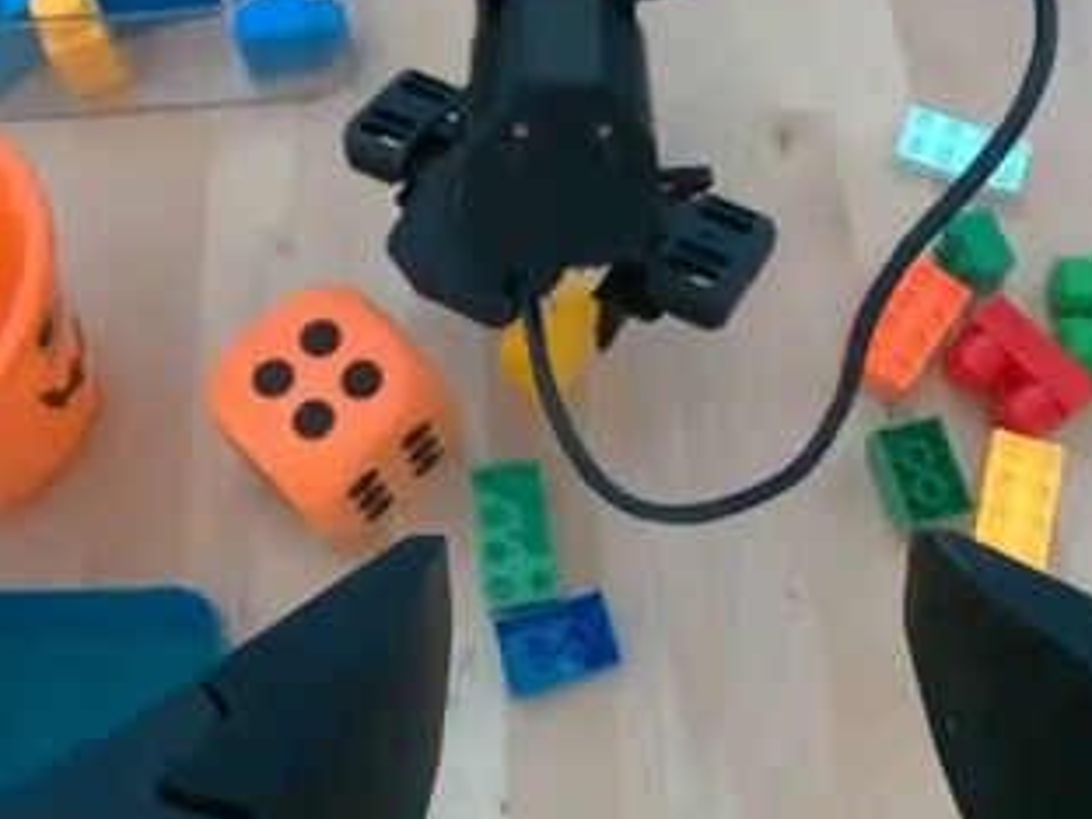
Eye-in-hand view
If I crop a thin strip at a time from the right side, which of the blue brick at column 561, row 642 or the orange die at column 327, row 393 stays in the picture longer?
the orange die
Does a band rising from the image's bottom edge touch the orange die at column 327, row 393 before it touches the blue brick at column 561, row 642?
no
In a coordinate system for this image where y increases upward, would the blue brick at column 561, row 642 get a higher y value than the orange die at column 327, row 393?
no
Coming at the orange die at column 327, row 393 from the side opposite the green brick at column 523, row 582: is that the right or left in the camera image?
left
